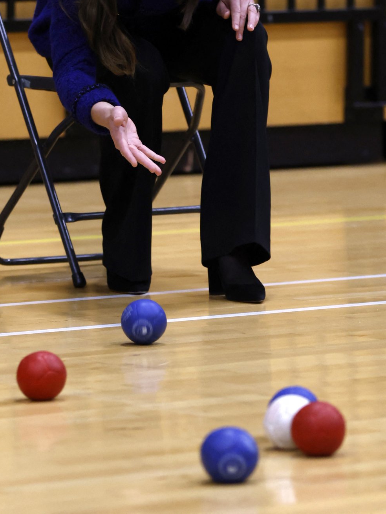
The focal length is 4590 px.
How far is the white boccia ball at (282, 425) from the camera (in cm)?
772.2
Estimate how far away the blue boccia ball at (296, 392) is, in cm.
780.6
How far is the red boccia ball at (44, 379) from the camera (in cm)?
802.8
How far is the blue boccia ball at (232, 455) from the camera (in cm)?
755.4
